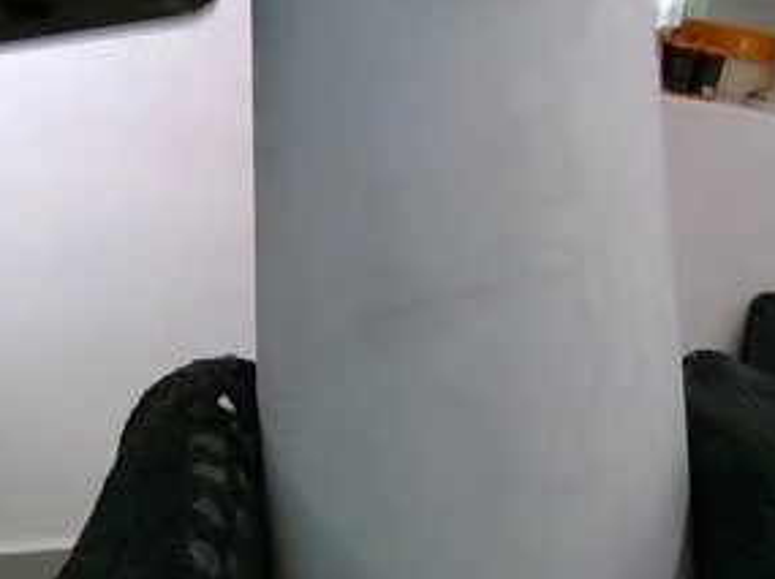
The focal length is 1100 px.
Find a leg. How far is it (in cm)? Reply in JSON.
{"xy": [463, 384], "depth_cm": 7.4}
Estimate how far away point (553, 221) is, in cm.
7.5
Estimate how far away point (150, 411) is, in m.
0.085
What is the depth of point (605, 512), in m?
0.072
